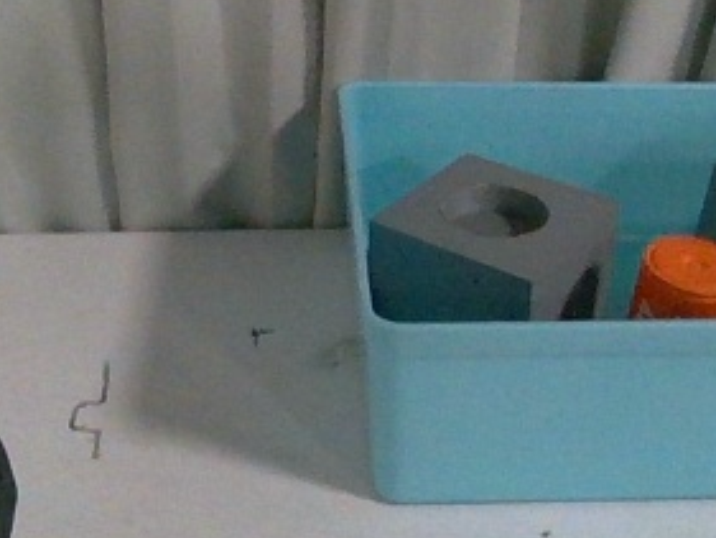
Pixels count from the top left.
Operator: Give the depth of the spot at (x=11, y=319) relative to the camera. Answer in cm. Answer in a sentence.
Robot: Relative to the camera, the spot at (x=11, y=319) sits at a depth of 55.4 cm.
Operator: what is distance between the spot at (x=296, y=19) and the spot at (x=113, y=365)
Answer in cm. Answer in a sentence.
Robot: The actual distance between the spot at (x=296, y=19) and the spot at (x=113, y=365) is close to 21.3 cm.
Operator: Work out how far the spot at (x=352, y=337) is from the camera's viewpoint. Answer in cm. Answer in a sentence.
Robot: From where the picture was taken, the spot at (x=352, y=337) is about 54.9 cm away.
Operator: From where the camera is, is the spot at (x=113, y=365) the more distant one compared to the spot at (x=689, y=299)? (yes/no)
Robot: yes
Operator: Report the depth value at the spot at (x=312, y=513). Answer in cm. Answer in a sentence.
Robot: The estimated depth of the spot at (x=312, y=513) from the camera is 44.3 cm.
